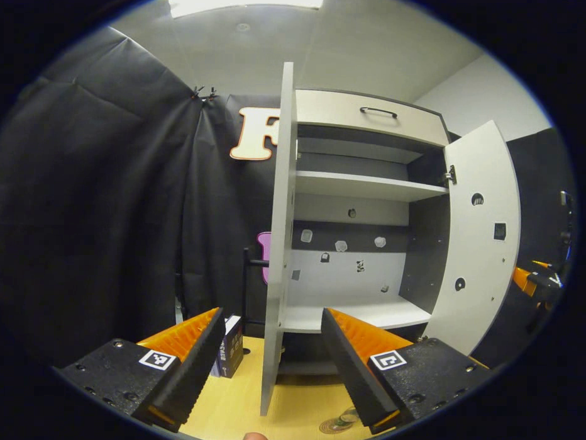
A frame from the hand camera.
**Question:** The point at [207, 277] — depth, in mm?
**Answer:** 754

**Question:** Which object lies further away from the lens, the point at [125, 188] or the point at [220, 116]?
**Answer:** point at [220, 116]

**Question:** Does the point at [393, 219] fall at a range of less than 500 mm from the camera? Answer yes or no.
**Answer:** No

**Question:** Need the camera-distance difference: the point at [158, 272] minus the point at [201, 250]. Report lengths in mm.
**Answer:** -159

